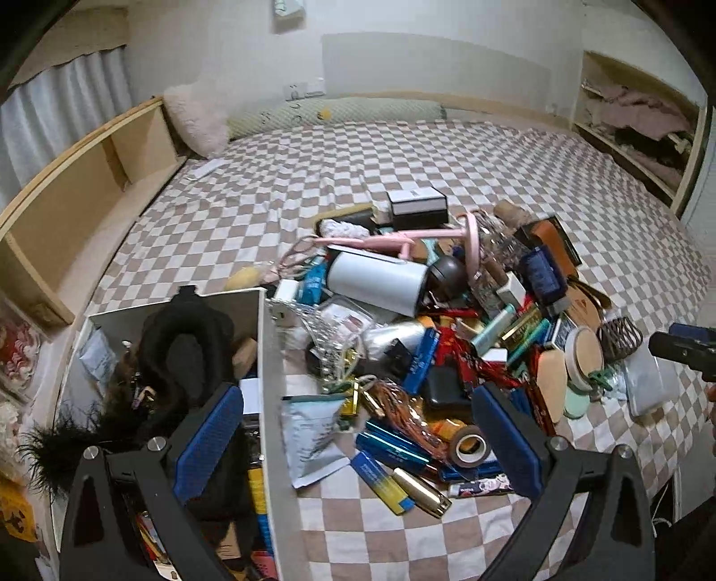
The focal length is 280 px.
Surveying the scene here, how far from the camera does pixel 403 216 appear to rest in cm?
41.4

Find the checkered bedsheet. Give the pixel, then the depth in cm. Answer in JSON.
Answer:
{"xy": [358, 170], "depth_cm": 63.4}

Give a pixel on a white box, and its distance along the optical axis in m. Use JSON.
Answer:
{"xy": [273, 402], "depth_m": 0.214}

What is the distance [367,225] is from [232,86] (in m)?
1.003

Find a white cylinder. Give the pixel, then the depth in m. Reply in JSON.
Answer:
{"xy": [378, 281], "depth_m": 0.319}

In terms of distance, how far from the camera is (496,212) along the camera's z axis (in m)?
0.486

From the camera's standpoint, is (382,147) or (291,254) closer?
(291,254)

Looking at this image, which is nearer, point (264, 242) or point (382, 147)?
point (264, 242)

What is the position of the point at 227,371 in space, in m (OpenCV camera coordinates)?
(-0.108, 0.055, 0.211)

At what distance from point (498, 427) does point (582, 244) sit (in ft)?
2.003

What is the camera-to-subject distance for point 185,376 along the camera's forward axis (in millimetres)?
195

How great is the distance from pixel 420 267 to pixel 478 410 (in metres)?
0.236

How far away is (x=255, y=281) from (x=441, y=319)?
0.857 feet

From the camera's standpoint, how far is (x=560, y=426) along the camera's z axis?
244 mm

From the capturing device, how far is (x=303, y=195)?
575 mm

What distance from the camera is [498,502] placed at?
0.668ft

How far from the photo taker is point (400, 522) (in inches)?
8.17

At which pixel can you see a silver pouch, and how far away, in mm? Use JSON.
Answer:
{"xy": [310, 436], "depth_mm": 231}

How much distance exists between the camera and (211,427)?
0.263ft

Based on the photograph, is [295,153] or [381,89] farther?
[381,89]

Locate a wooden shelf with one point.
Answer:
(67, 214)

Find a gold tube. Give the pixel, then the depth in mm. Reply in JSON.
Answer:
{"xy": [423, 491], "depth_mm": 223}

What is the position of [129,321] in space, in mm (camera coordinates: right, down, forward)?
(-272, 18, 249)
